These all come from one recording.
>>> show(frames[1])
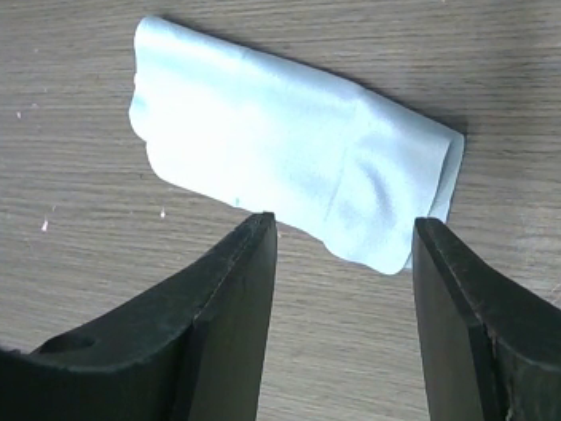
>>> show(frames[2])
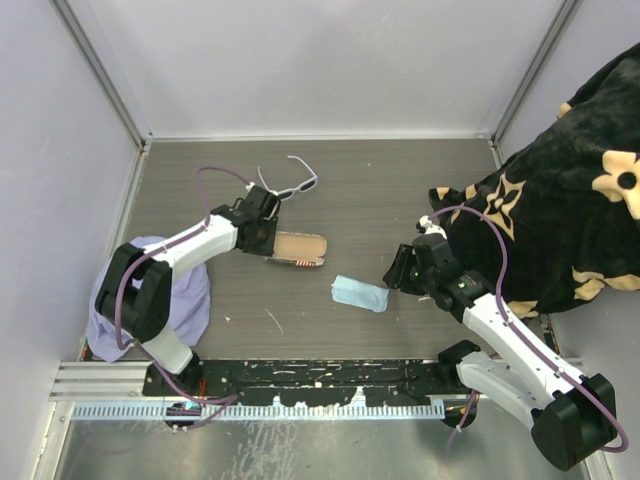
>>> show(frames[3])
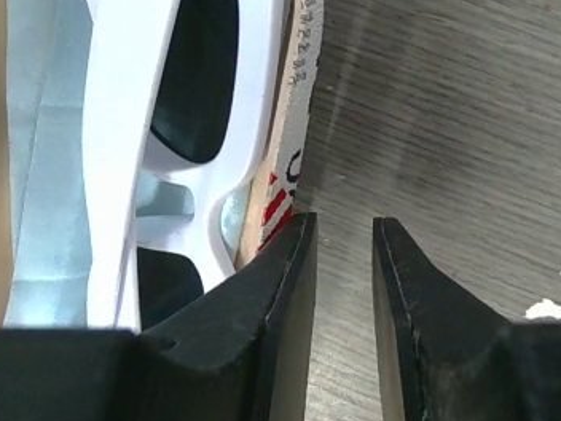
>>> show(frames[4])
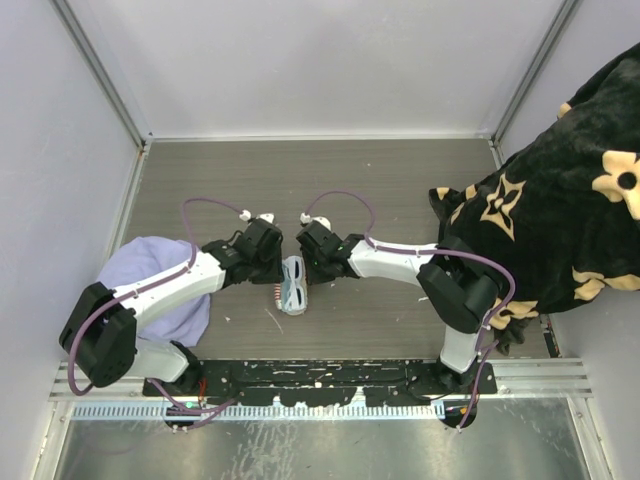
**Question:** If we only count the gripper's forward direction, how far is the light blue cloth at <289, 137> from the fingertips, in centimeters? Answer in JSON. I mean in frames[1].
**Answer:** {"result_cm": 8.3}

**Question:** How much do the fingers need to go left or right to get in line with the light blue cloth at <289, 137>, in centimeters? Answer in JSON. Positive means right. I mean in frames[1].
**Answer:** {"right_cm": -2.3}

